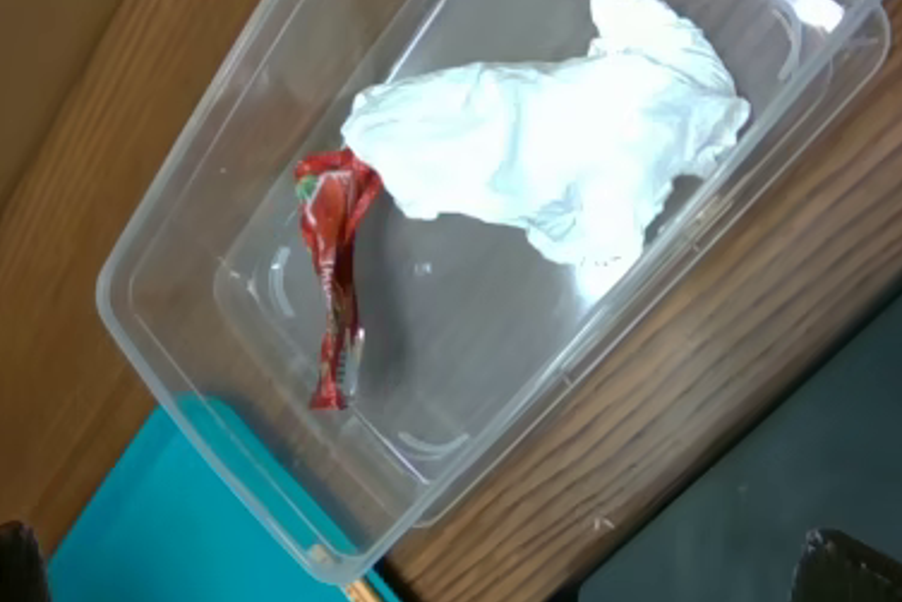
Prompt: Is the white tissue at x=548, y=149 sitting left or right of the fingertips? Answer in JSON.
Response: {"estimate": "right"}

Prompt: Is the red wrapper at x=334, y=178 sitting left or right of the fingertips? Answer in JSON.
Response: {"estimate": "left"}

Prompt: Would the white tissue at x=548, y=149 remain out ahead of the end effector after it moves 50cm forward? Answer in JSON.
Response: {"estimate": false}

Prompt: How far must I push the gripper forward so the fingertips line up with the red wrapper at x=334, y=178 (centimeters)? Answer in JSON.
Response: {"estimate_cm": 31.2}

